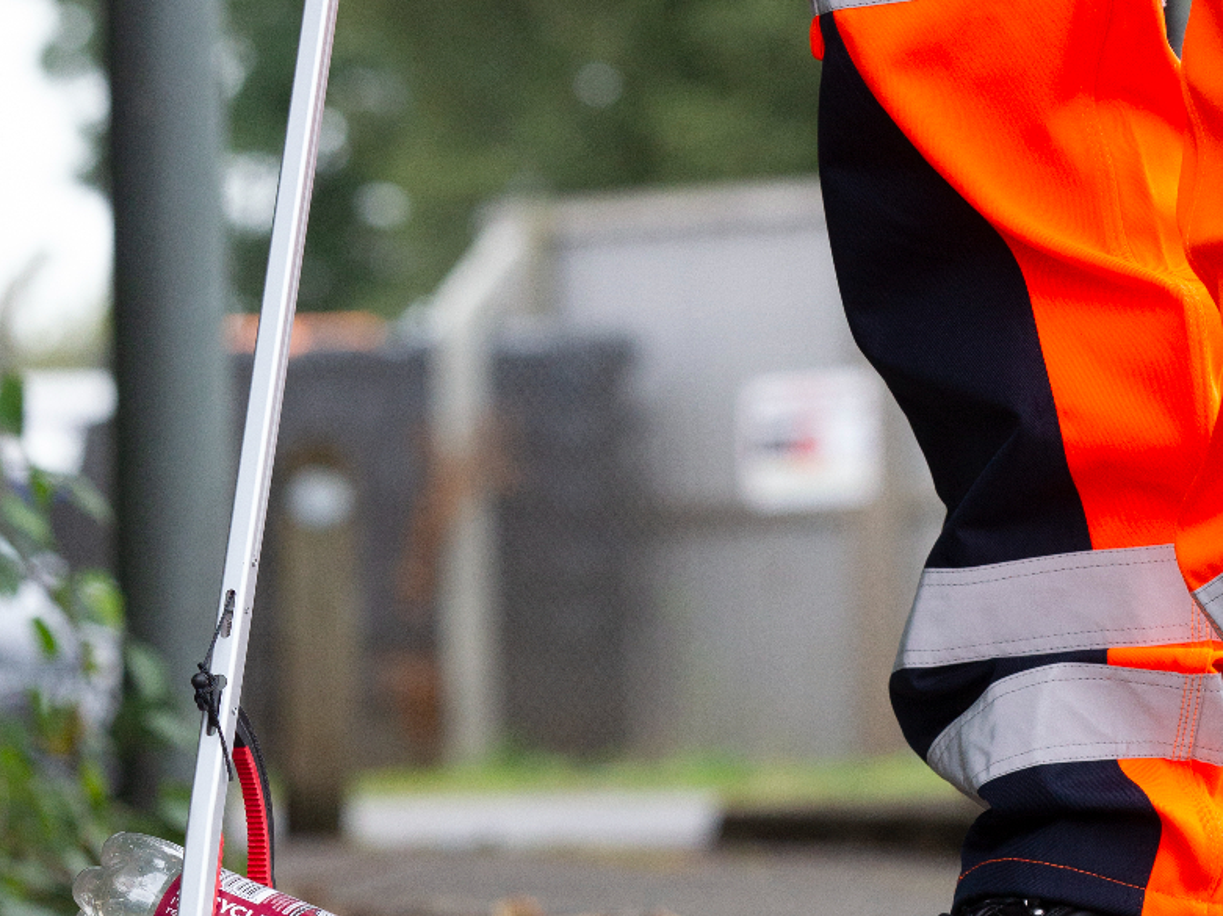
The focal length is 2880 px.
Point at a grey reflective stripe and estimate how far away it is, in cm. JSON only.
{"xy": [1051, 608], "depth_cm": 138.0}
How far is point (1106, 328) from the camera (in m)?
1.375
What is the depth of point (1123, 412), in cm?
137.0
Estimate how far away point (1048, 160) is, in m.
1.392
